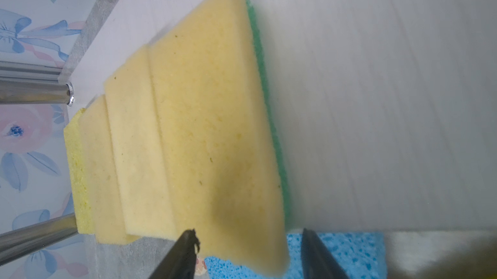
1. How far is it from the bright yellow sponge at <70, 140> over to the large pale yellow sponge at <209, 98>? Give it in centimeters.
24.7 cm.
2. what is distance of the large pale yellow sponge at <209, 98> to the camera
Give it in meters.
0.102 m.
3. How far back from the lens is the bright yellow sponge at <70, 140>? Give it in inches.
10.0 in.
